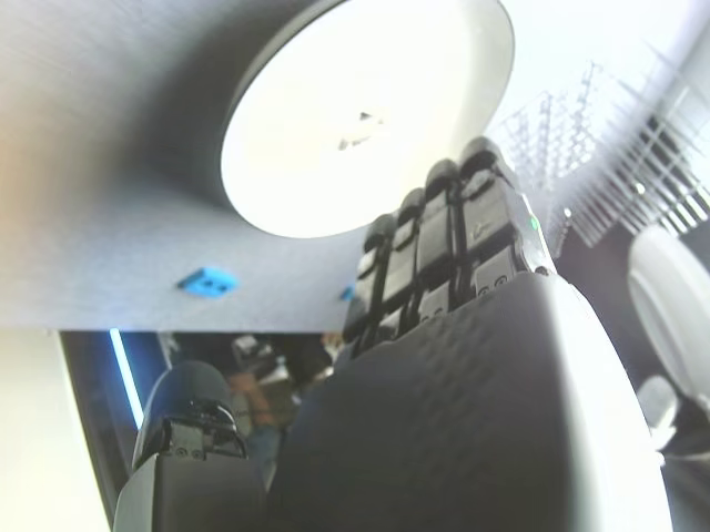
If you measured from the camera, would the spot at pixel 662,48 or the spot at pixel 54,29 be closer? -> the spot at pixel 54,29
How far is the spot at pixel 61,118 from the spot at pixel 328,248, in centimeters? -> 24.6 centimetres
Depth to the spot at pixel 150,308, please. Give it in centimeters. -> 31.0 centimetres
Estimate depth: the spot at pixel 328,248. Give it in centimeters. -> 37.9 centimetres
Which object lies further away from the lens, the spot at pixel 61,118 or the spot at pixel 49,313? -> the spot at pixel 49,313
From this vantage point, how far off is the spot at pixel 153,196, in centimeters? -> 20.9 centimetres
